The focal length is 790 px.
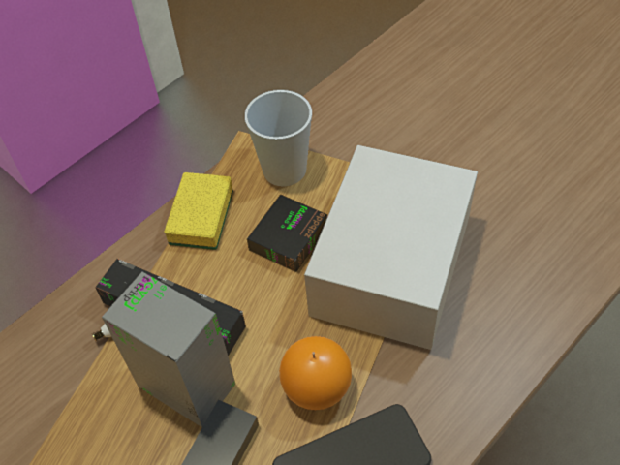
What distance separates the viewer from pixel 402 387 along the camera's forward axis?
0.893 m

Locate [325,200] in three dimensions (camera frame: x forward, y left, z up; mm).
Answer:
(1052, -20, 43)

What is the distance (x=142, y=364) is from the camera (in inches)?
32.29

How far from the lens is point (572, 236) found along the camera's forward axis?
1001mm

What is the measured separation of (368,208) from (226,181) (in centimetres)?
21.6

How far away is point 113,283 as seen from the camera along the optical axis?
0.945m

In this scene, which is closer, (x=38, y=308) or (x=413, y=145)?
(x=38, y=308)

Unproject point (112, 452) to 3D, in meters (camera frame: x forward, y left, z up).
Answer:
(0.862, 0.214, -0.239)

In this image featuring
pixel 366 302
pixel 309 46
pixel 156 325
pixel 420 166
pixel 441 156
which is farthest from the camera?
pixel 309 46

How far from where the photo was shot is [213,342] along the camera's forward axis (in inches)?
31.46

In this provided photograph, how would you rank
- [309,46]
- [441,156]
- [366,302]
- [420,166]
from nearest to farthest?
[366,302], [420,166], [441,156], [309,46]

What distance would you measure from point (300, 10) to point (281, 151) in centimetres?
171.3

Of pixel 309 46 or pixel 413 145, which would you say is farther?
pixel 309 46

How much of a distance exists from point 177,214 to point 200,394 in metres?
0.273

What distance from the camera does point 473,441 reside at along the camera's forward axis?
2.796 feet

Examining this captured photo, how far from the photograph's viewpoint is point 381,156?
0.970 meters

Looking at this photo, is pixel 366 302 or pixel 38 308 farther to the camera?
pixel 38 308

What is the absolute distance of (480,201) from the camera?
104.1cm

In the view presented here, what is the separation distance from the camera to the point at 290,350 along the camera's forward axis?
856mm

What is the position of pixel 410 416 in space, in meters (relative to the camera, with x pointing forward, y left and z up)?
(0.872, -0.110, -0.202)

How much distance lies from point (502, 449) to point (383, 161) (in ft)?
3.203

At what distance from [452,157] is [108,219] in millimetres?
1273

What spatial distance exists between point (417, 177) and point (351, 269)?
0.502ft
